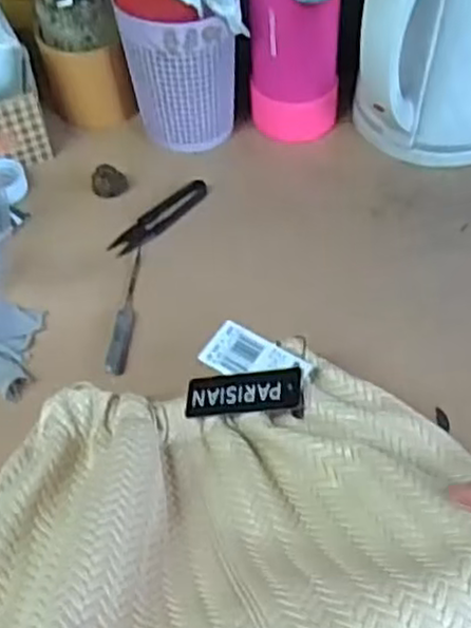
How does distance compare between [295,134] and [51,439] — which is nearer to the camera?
[51,439]

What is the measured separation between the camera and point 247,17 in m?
0.618

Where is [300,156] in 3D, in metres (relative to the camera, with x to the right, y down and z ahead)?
(0.059, -0.139, 0.666)

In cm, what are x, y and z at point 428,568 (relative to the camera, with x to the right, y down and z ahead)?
(8.6, 11.3, 31.0)

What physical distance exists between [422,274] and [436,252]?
0.085ft

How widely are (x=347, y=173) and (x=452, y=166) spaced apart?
0.092 metres

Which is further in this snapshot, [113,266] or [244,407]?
[113,266]

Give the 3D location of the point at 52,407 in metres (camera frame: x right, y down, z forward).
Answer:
(-0.105, 0.055, 0.429)

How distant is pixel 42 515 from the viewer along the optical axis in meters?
0.389

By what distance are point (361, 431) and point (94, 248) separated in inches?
11.08

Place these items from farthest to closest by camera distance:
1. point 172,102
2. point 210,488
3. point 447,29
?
point 172,102, point 447,29, point 210,488

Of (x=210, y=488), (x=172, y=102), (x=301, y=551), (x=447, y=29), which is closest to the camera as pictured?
(x=301, y=551)

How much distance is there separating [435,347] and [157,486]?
234mm

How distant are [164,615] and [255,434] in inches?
5.06

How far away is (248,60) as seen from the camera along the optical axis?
0.653 meters

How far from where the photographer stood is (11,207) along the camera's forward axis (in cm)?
61.9

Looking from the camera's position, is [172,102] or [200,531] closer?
[200,531]

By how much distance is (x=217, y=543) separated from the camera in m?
0.377

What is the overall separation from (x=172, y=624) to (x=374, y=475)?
12.6 centimetres

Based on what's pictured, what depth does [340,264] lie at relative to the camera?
1.909ft

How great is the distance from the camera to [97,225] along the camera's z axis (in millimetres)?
612

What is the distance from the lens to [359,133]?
68.0 cm

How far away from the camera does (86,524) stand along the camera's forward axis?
34.3 centimetres
